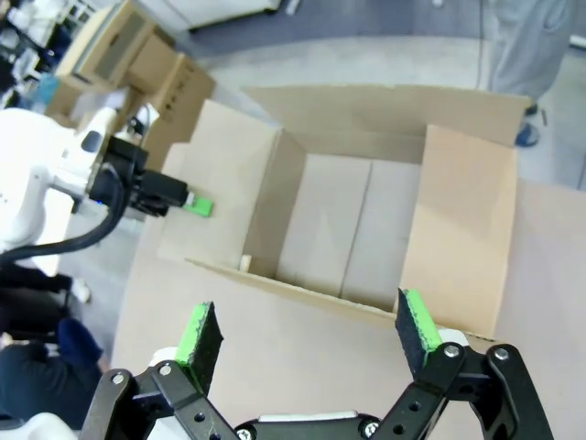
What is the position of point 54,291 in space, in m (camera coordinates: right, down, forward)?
(-1.930, 0.509, 2.167)

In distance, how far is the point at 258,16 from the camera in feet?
6.940

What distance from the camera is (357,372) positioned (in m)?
0.467

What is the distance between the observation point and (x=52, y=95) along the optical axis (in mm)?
2797

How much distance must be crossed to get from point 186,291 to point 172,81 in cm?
160.2

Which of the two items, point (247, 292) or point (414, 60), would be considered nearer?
point (247, 292)

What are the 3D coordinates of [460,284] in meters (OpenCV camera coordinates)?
(0.184, 0.062, 0.334)

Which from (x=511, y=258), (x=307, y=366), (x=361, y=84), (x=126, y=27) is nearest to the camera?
(x=361, y=84)

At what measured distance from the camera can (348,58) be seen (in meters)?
1.685

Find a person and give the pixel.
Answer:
[522,47]

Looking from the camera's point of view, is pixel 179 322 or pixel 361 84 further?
pixel 179 322

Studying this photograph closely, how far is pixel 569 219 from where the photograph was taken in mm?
377

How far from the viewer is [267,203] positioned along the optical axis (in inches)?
20.18

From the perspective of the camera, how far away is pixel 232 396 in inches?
21.51

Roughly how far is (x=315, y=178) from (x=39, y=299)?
2.534 metres

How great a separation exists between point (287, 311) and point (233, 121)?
31.2cm

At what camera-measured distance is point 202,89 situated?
2010 mm

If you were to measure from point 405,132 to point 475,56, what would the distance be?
142.3 centimetres
